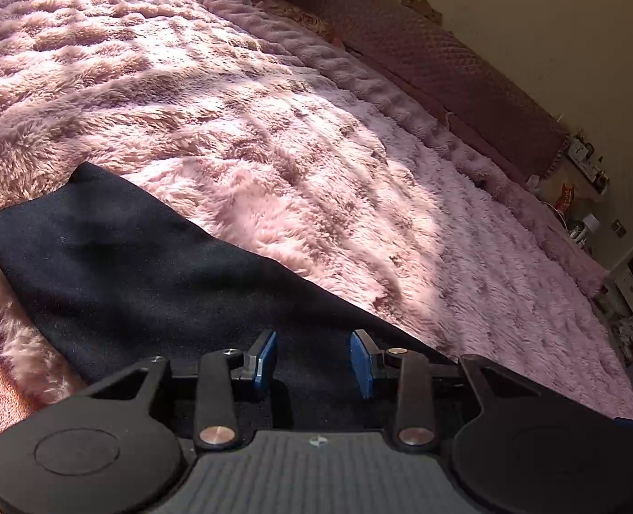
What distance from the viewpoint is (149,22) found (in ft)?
1.47

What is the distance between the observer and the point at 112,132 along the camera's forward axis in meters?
0.23

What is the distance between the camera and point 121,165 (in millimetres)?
221

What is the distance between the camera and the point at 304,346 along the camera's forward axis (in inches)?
7.65

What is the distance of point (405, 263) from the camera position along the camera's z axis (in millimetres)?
333

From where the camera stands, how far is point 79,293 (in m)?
0.14

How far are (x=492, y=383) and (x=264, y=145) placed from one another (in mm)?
325

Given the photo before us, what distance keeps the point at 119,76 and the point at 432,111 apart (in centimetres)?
165.6

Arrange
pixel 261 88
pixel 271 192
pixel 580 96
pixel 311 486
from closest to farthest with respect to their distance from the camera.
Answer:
pixel 311 486 < pixel 271 192 < pixel 261 88 < pixel 580 96

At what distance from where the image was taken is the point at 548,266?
660 mm

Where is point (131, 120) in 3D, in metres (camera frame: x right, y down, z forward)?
(-0.169, -0.125, 0.259)

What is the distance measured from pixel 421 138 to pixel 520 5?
6.133 ft

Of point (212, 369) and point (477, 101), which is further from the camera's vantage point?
point (477, 101)

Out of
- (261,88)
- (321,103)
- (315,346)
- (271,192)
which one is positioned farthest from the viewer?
(321,103)

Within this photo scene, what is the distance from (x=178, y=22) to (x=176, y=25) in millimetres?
22

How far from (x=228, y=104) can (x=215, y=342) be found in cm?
31.9

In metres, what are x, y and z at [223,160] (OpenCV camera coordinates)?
(-0.085, -0.089, 0.296)

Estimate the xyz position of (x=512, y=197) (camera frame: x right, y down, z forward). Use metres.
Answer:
(0.531, -0.162, 0.805)

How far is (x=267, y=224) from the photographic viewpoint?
263mm

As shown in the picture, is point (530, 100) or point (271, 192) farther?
point (530, 100)

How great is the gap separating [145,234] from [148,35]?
459 millimetres

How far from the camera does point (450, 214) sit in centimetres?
50.0

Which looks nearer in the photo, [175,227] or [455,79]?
[175,227]
